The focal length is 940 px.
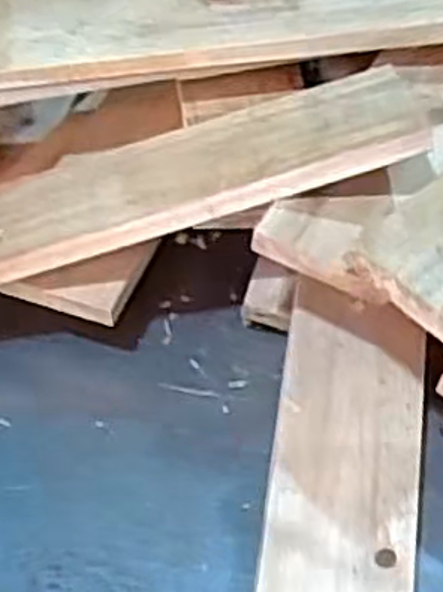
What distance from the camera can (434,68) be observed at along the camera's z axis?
0.610 meters

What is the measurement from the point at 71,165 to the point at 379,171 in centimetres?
18.5

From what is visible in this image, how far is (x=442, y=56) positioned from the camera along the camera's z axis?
61.1 cm

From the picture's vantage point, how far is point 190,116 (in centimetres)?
59.8

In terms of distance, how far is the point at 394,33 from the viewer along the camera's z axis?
58.9 cm

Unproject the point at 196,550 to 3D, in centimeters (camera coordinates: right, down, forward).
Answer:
(-1.3, 13.5, 49.1)

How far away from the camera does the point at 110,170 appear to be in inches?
22.03

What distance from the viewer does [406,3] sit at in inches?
23.74

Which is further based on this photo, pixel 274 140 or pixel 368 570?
pixel 274 140

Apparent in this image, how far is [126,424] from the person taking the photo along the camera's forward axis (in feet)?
1.776

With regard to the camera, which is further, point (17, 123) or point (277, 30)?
point (17, 123)

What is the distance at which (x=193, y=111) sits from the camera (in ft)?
1.965

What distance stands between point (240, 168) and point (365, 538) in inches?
8.24

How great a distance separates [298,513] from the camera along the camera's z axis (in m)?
0.463

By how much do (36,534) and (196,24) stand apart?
1.020ft

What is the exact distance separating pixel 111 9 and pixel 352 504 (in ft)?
1.067

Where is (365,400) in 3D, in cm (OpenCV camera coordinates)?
(8.0, 5.8, 51.3)

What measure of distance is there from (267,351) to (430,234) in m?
0.142

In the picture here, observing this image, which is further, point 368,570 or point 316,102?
point 316,102

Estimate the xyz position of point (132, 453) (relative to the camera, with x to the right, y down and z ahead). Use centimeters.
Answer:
(-5.0, 8.9, 52.9)

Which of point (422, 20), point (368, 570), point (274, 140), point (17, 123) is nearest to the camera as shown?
point (368, 570)

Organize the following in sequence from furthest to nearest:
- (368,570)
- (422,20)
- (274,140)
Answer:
(422,20) > (274,140) > (368,570)

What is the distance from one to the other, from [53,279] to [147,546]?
160mm
